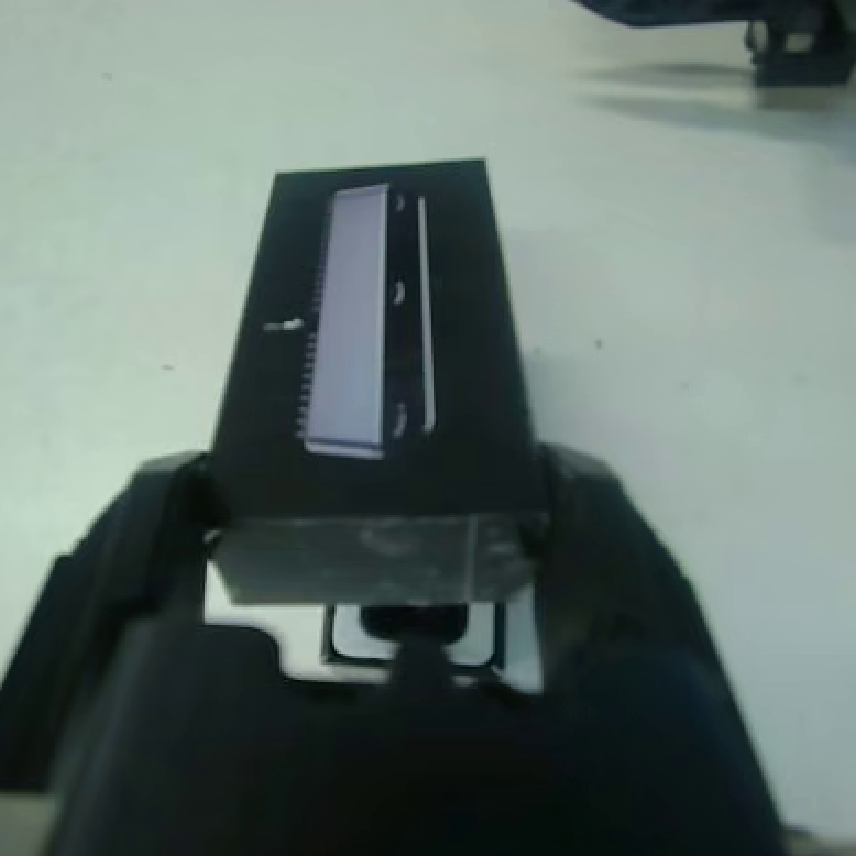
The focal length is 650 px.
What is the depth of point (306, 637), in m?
0.180
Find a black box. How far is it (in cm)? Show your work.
Position in the image: (375, 463)
Edge pixels: (222, 398), (521, 378)
Apparent span = √((521 − 222)² + (398 − 378)²) = 300 px
Physical span ≈ 5.3 cm
Depth = focal length × physical span ÷ apparent span = 650 × 5.3 ÷ 300 = 11.5 cm
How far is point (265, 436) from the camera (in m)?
0.111
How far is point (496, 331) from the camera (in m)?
0.120
